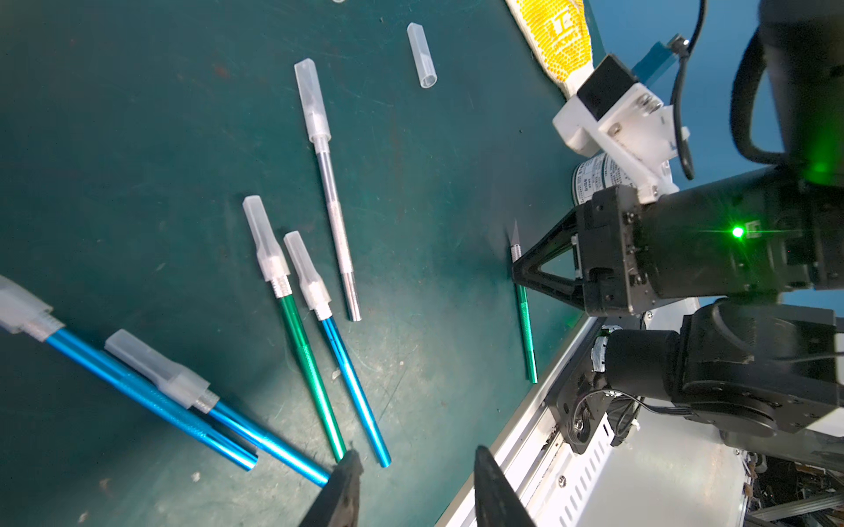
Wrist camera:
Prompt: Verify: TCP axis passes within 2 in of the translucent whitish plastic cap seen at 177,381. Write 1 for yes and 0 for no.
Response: 0

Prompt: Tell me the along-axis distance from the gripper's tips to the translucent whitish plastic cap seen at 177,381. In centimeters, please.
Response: Approx. 3.5 cm

